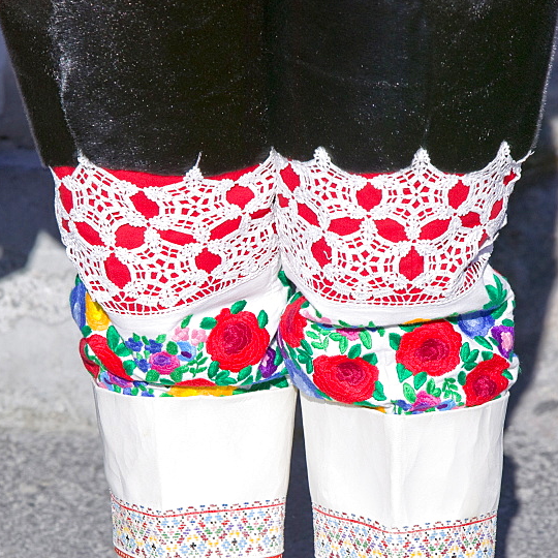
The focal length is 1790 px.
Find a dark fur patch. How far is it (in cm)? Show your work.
Pixel: (409, 53)
Endpoints: (271, 67), (554, 36)
Apparent span = √((554 − 271)² + (67 − 36)²) = 285 px
Actual span ≈ 21.4 cm
Depth = focal length × actual span ÷ apparent span = 1790 × 21.4 ÷ 285 = 134.4 cm
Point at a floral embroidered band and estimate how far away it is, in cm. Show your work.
Pixel: (403, 549)
Endpoints: (314, 545), (494, 553)
Apparent span = √((494 − 314)² + (553 − 545)²) = 180 px
Actual span ≈ 15.3 cm
Depth = focal length × actual span ÷ apparent span = 1790 × 15.3 ÷ 180 = 152.2 cm
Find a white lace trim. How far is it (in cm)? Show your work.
Pixel: (390, 227)
Endpoints: (278, 236), (503, 221)
Apparent span = √((503 − 278)² + (236 − 221)²) = 225 px
Actual span ≈ 17.6 cm
Depth = focal length × actual span ÷ apparent span = 1790 × 17.6 ÷ 225 = 140.0 cm
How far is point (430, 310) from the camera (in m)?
1.43
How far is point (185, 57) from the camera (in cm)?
136.1
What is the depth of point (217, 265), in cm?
143.1
